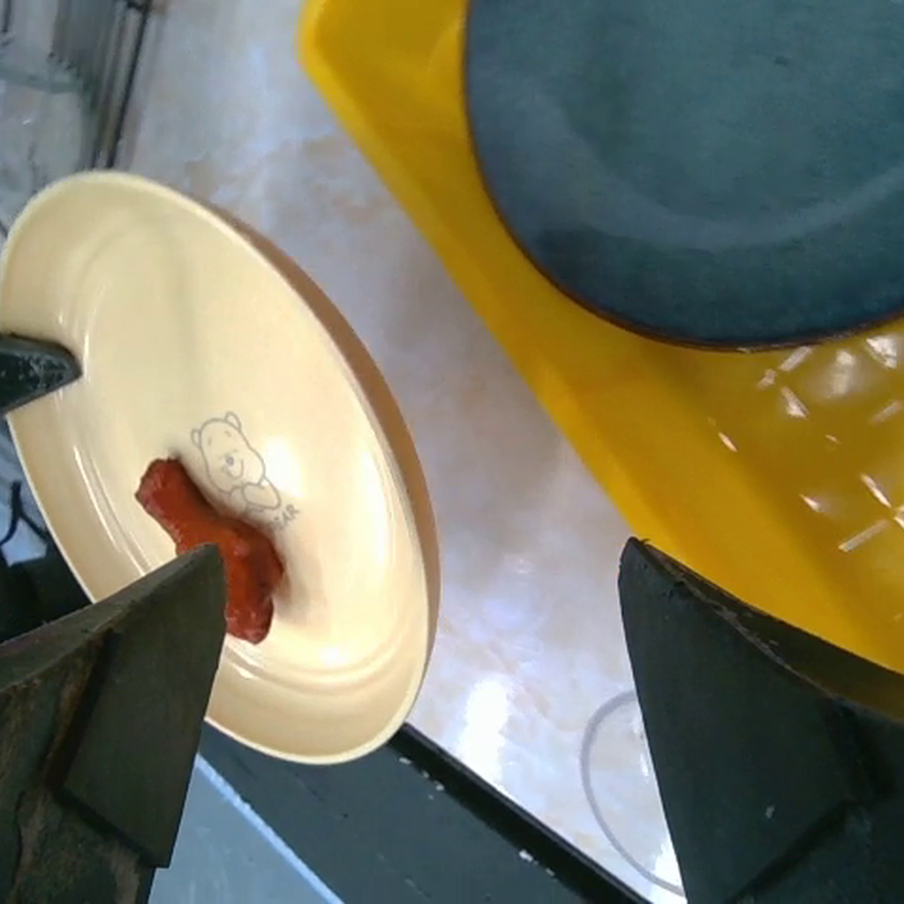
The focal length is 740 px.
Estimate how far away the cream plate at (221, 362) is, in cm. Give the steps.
Physical size: about 18.4 cm
Edge pixels: (70, 178), (371, 748)
Apparent size = sqrt((371 - 70)^2 + (748 - 178)^2) = 645 px
Depth = focal length * physical size / apparent size = 740 * 18.4 / 645 = 21.1 cm
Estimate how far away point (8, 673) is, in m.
0.08
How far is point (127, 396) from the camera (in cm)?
26.8
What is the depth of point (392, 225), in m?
0.35
